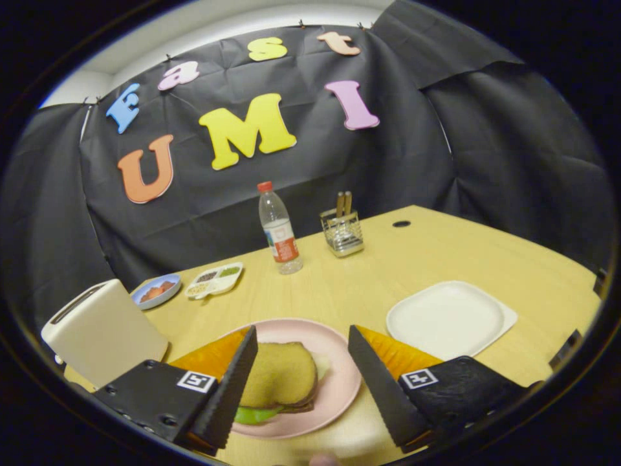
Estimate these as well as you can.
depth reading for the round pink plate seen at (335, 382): 6 inches
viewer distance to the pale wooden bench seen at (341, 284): 14 inches
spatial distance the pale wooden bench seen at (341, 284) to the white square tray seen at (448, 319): 8 inches
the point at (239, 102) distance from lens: 27 inches
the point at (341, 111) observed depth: 29 inches
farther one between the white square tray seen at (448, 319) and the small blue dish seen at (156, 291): the small blue dish
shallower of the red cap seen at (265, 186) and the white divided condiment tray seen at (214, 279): the red cap
